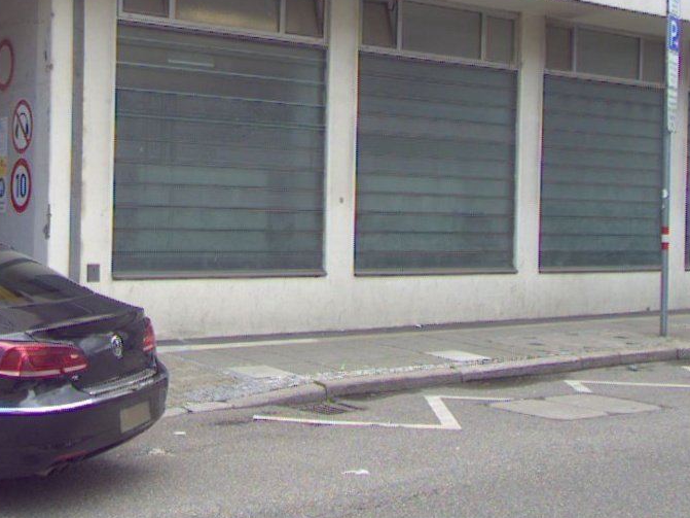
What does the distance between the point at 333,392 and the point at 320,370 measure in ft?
1.16

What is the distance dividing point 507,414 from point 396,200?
5.41 m

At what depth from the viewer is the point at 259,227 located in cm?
1197

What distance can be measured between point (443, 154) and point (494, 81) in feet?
4.50

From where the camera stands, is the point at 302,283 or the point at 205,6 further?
the point at 302,283

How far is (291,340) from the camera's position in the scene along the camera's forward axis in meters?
10.9

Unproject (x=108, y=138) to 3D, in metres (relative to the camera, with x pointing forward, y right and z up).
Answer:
(10.45, -2.48, 1.22)

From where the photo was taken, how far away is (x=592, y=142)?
1591 centimetres

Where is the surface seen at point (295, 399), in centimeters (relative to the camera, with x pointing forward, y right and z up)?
(873, -43, -113)

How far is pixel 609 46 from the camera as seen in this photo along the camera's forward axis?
16145 mm

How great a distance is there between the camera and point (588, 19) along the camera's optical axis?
51.3 feet

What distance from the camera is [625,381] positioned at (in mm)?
10478

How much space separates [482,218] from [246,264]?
4.34 metres

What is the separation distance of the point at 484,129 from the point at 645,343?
3514mm

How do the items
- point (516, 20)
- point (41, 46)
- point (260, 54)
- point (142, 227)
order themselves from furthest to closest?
point (516, 20) > point (260, 54) > point (142, 227) > point (41, 46)

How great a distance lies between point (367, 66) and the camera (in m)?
12.8

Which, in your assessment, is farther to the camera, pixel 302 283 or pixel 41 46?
pixel 302 283

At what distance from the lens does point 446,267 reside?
13.9 m

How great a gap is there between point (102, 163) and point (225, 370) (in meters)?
2.74

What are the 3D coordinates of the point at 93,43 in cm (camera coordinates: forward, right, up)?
(1017, -259, 215)

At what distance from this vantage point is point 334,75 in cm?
1246

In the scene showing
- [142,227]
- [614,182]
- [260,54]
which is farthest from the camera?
[614,182]

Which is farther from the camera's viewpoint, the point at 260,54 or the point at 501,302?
the point at 501,302
